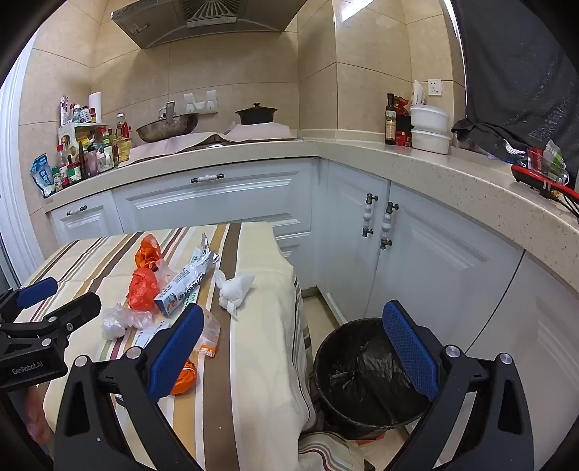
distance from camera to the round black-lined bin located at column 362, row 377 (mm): 429
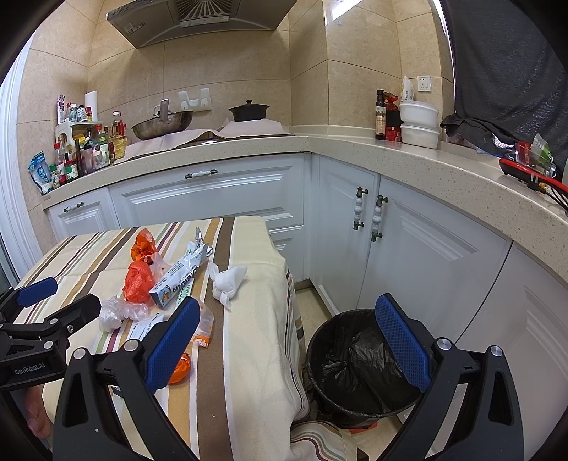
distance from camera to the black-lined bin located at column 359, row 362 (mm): 434
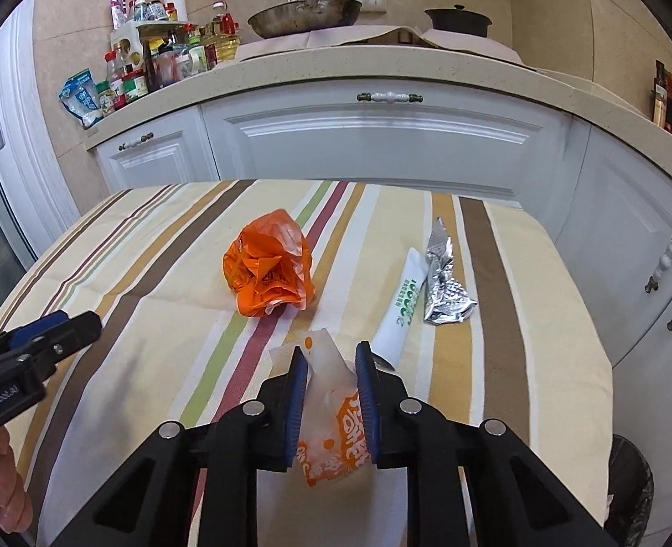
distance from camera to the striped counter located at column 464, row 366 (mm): 141
